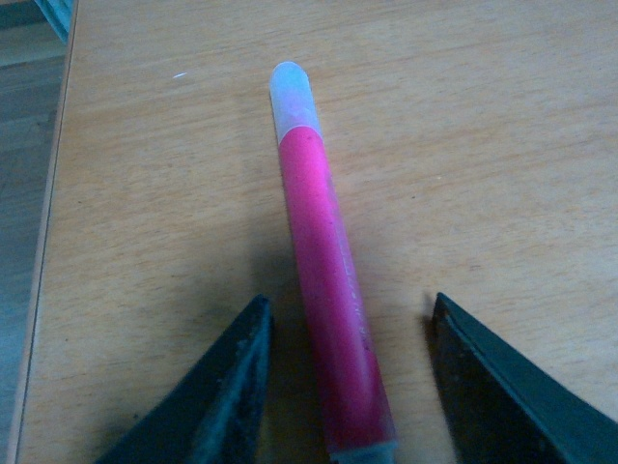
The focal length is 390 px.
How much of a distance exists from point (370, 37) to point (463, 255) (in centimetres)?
11.5

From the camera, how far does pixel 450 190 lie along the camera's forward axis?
0.128 m

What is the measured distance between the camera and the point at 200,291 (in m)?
0.116

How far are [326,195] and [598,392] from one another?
86 millimetres

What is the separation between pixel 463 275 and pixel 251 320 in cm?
6.4

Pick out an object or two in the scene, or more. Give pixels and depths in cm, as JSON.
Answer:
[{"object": "pink marker", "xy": [327, 291], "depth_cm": 9.9}]

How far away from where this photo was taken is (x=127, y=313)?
11.3 centimetres

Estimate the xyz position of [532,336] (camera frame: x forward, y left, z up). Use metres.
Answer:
(0.103, -0.060, -0.027)

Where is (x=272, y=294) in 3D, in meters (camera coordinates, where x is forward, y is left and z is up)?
(0.114, 0.011, -0.017)

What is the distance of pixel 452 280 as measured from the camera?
11.2 cm

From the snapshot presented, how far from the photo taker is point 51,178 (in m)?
0.143

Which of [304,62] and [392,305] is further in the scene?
[304,62]

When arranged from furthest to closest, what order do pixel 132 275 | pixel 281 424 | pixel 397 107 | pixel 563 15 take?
pixel 563 15
pixel 397 107
pixel 132 275
pixel 281 424

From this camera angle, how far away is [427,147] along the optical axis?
138 mm

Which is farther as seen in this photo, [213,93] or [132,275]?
[213,93]

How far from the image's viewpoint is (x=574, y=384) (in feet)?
0.314

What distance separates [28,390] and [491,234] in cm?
14.1

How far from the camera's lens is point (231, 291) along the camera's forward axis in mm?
115
